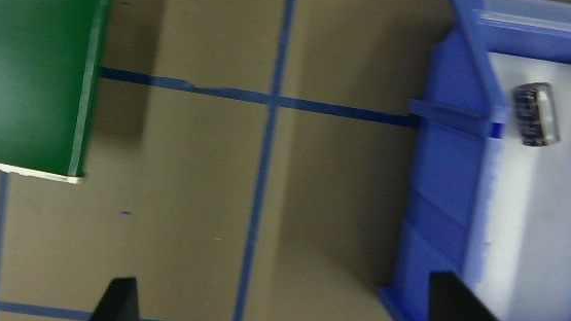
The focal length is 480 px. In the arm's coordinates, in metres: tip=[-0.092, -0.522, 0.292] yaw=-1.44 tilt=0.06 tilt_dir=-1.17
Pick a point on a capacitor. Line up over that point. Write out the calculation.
Capacitor: pixel (536, 113)
Where the gripper would land: (239, 145)
Offset right in the picture ~ 0.282 m
Offset up in the picture ~ 0.027 m
Picture right, in the arm's axes = (cos(yaw), sin(yaw)) = (cos(-1.44), sin(-1.44)) = (0.130, -0.991)
Picture up, in the arm's axes = (-sin(yaw), cos(yaw)) = (0.991, 0.130)
Move = offset right * picture right + offset up * picture up = 0.282 * (0.130, -0.991) + 0.027 * (0.991, 0.130) = (0.063, -0.276) m
New position = tip + move = (-0.092, -0.522) + (0.063, -0.276) = (-0.029, -0.798) m
Length of the move = sqrt(0.063**2 + (-0.276)**2) = 0.283 m
Lined up before moving (within 0.02 m)? 0.283 >= 0.02, so no
